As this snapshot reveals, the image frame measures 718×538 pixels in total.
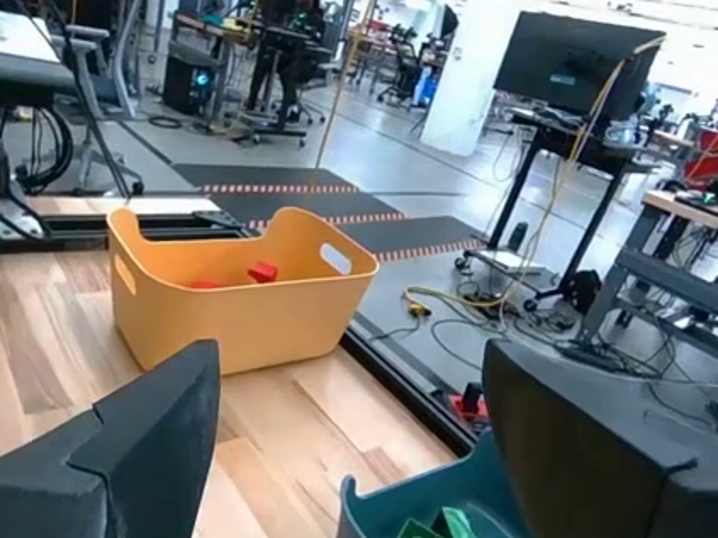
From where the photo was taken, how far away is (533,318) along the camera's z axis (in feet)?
10.344

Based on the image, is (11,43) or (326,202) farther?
(326,202)

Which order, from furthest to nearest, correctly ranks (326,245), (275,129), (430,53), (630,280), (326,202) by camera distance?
1. (430,53)
2. (275,129)
3. (326,202)
4. (630,280)
5. (326,245)

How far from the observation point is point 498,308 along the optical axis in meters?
3.145

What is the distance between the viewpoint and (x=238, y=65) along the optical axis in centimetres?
528.4

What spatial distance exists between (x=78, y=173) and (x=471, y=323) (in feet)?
7.272

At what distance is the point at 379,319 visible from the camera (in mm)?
2617

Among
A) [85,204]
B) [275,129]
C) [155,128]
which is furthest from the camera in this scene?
[275,129]

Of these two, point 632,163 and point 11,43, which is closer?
point 11,43

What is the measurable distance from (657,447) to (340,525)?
330 millimetres

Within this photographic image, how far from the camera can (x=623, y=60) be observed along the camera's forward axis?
8.992 ft

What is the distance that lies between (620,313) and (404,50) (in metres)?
3.743

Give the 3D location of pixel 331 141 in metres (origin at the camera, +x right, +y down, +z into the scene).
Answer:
(-0.286, -1.285, 5.551)

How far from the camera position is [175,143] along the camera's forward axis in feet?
14.092

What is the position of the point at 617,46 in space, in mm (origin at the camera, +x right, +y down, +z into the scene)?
(1221, -1063, 2761)

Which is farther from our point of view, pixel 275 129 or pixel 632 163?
pixel 275 129

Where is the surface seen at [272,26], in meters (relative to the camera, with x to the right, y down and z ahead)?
(-0.768, -2.139, 4.770)

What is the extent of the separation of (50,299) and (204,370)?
1.906 ft

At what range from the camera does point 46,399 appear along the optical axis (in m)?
0.446

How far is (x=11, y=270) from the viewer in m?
0.598

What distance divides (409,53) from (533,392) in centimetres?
620.3

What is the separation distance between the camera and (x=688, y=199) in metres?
2.710

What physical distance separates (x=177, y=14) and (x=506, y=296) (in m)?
4.004
